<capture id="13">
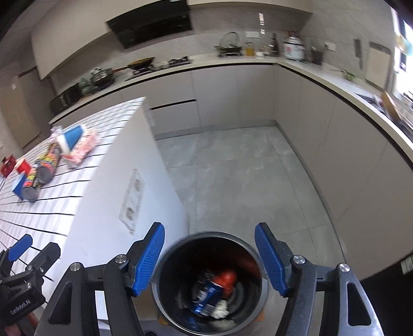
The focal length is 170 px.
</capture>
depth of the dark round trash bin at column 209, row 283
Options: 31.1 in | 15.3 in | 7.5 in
15.3 in
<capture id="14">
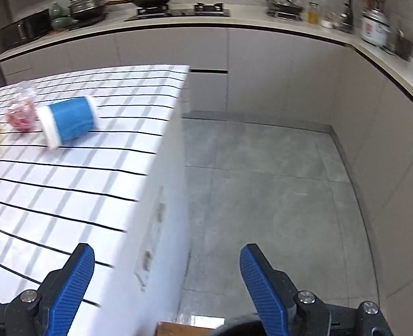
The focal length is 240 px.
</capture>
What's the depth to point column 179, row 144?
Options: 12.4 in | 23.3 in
23.3 in
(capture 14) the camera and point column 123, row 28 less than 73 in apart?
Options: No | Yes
Yes
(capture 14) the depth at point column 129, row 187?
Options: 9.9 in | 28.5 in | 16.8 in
9.9 in
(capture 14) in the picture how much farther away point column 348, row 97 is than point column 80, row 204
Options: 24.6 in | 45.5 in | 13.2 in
45.5 in
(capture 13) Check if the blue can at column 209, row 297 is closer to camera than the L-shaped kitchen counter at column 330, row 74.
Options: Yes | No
Yes
